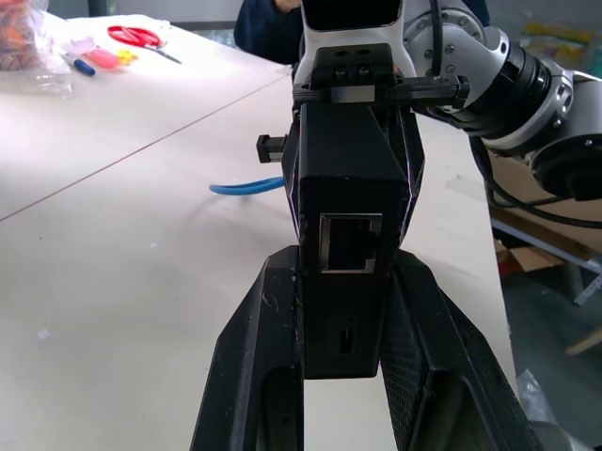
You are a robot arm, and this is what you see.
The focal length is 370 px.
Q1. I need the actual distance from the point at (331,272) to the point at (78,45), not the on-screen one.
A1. Roughly 0.509m.

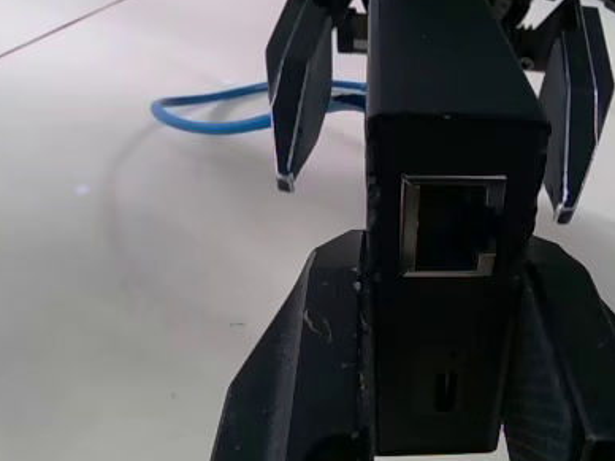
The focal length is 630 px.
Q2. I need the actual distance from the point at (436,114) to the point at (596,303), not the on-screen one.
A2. Roughly 0.030m.

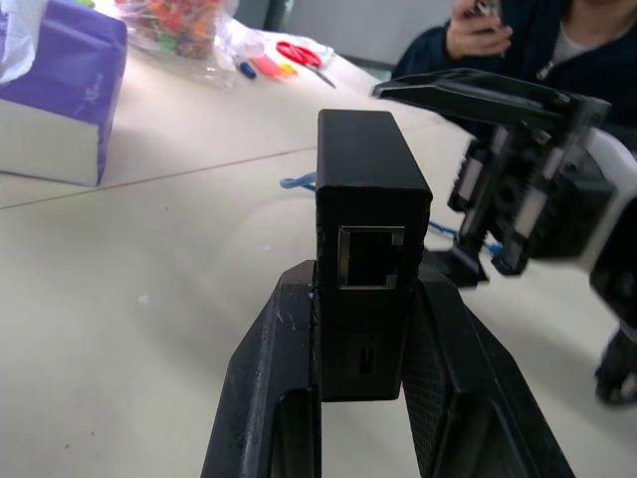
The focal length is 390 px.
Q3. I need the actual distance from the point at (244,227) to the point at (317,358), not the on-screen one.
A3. Roughly 0.206m.

